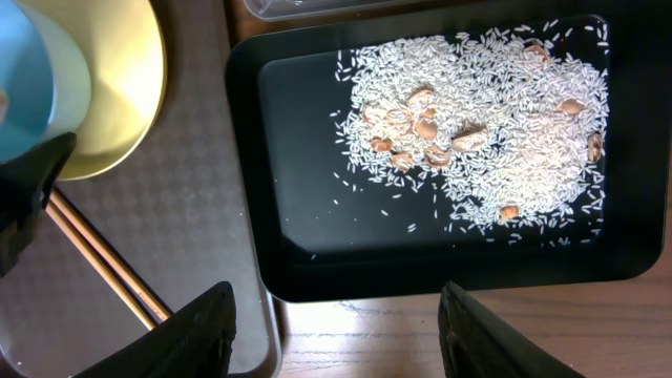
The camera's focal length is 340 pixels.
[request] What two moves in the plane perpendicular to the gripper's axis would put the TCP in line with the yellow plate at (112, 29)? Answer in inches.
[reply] 6.6in left, 2.9in up
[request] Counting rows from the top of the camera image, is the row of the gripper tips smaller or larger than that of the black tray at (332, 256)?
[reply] Larger
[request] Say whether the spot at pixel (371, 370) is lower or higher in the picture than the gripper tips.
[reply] Lower
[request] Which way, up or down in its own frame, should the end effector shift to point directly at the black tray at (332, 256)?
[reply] Down
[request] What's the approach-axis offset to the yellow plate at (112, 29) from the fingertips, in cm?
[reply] About 20.7cm
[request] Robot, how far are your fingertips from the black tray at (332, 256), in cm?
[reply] About 18.8cm
